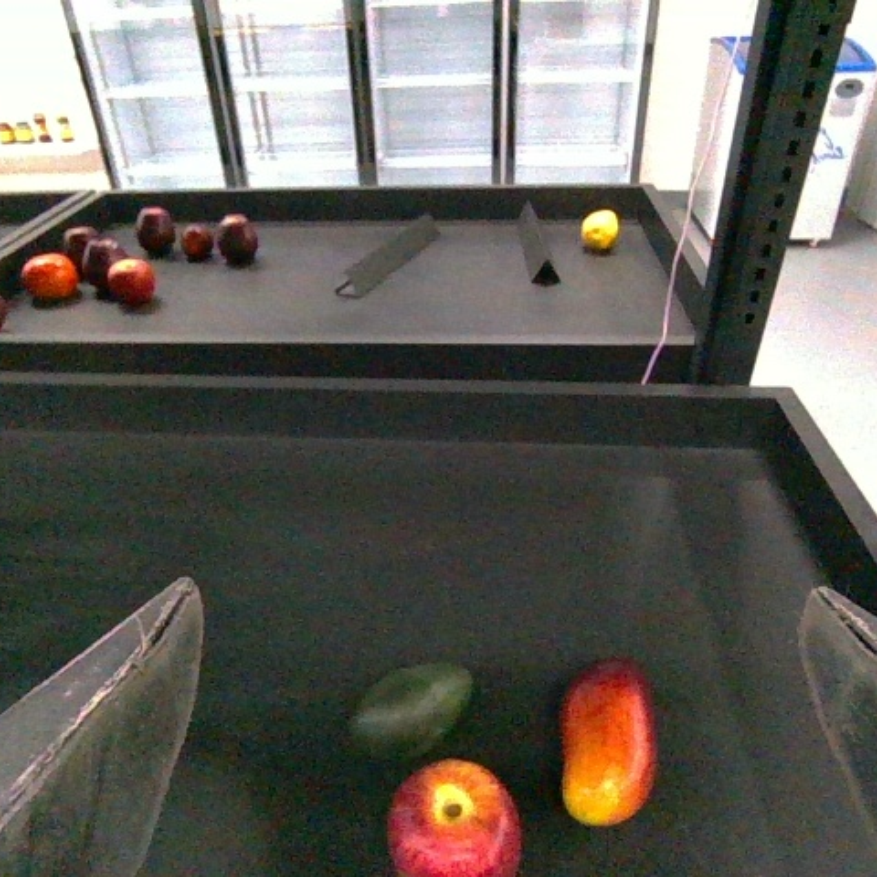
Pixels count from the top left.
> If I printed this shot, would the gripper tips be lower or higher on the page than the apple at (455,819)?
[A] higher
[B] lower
A
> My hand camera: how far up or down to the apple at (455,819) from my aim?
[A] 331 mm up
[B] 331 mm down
B
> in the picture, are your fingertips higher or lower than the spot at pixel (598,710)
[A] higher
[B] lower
A
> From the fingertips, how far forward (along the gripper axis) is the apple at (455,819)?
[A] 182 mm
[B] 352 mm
A
